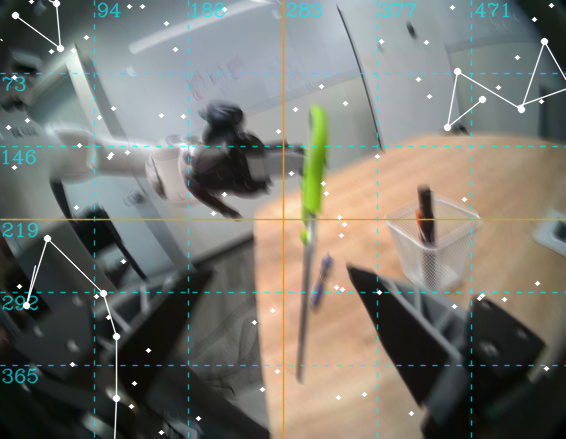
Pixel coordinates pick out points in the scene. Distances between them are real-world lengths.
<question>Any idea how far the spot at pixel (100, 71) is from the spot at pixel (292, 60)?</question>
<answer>172 cm</answer>
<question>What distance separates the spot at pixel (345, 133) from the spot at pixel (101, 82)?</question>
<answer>234 cm</answer>
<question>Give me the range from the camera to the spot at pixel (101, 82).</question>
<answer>152 cm</answer>
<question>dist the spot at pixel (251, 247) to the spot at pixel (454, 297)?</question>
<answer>207 cm</answer>
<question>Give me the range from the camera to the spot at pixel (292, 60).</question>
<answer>184 cm</answer>
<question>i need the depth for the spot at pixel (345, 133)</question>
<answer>215 cm</answer>
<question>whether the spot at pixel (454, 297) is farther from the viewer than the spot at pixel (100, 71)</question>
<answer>no</answer>
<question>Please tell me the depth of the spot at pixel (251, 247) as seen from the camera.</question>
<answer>225 cm</answer>
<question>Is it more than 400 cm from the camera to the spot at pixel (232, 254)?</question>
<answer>no</answer>
